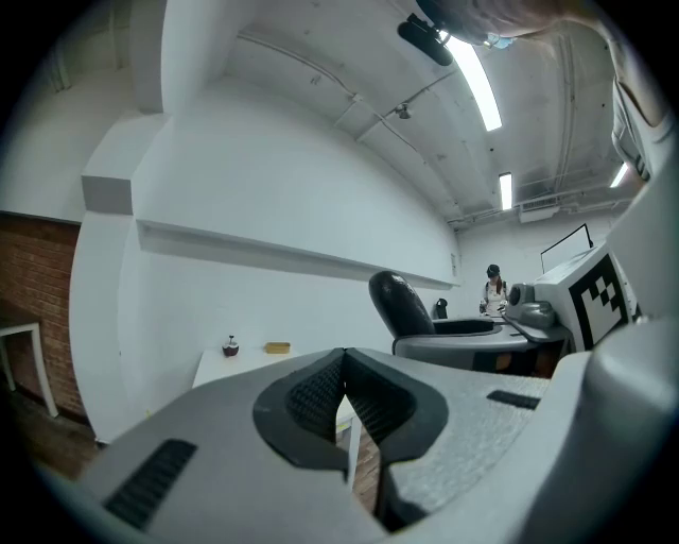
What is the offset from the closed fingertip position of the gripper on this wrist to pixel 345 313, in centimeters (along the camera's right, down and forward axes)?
(2.6, 39.4, 147.7)

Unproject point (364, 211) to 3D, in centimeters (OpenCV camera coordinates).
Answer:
(25.6, -66.0, 175.9)

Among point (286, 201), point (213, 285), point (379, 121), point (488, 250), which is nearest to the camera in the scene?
point (213, 285)

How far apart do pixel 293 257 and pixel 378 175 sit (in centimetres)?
171.9

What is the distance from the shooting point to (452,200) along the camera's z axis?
288.6 centimetres

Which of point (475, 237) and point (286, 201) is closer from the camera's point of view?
point (286, 201)

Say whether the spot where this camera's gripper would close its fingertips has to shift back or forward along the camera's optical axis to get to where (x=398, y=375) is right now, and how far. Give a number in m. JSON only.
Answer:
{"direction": "back", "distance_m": 0.045}

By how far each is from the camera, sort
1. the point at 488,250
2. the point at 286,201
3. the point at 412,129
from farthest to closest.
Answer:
the point at 488,250, the point at 412,129, the point at 286,201

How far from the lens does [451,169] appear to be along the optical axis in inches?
95.23

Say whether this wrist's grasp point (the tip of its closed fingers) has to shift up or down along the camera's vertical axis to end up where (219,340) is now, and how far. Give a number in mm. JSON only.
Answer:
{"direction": "down", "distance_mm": 437}

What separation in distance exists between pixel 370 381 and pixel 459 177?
12.938ft

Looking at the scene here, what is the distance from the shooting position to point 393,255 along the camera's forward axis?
1.980 meters

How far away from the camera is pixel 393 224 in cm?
209.1

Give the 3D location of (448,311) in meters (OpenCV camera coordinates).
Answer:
(2.532, 1.003, 3.359)

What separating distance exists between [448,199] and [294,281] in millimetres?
3662

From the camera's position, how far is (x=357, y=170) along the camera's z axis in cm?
180.3

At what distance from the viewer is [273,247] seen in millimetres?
1174

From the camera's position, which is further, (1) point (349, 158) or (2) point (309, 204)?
(1) point (349, 158)

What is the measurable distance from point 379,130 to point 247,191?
2.006m

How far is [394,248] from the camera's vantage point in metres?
2.011

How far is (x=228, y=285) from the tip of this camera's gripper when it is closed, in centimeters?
120.8

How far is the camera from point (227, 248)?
3.366ft

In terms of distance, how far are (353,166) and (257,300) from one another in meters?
1.824

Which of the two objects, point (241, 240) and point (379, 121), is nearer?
point (241, 240)

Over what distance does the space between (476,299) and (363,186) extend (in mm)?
4299

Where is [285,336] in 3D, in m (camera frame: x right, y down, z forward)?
(-0.451, 0.535, 1.198)

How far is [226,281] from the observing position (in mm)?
997
